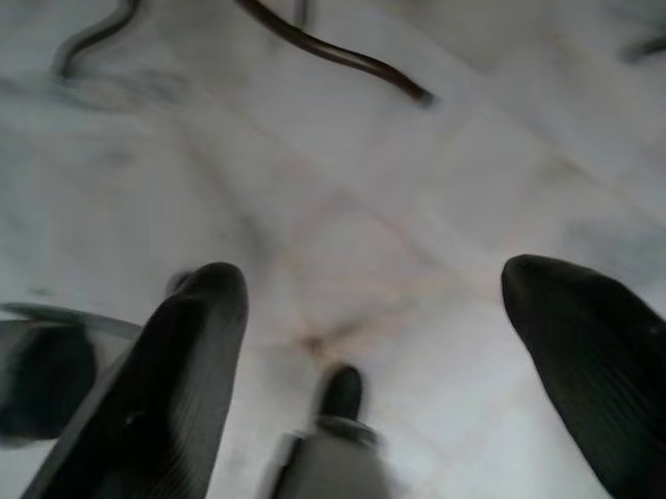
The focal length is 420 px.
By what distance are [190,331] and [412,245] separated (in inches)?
23.78

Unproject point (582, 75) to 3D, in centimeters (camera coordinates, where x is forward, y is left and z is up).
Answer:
(79.0, -47.6, 32.2)

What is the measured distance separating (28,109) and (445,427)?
3.107 feet

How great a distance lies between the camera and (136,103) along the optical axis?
0.80 metres

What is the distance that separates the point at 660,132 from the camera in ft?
2.55

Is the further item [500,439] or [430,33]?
[430,33]

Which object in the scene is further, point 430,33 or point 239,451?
point 430,33

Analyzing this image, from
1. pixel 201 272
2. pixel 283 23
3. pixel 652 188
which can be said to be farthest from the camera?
pixel 652 188

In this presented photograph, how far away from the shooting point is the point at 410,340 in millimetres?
628

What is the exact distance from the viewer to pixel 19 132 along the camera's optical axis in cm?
81.3

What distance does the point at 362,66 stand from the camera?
66.1 cm

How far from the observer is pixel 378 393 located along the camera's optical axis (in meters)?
0.62

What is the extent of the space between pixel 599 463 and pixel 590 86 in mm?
911

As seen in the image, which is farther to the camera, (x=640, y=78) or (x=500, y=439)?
(x=640, y=78)

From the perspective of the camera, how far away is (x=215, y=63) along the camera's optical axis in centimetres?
79.9

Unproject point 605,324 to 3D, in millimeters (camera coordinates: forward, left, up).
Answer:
(66, -44, -13)

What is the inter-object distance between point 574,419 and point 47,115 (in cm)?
98.7

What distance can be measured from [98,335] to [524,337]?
38.5 centimetres

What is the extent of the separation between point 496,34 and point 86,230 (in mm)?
856

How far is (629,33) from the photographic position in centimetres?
79.5

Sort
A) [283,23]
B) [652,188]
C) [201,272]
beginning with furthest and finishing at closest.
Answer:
1. [652,188]
2. [283,23]
3. [201,272]

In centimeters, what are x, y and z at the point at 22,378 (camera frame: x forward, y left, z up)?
(26.0, 19.1, -8.3)

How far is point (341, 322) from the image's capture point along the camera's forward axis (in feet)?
2.10
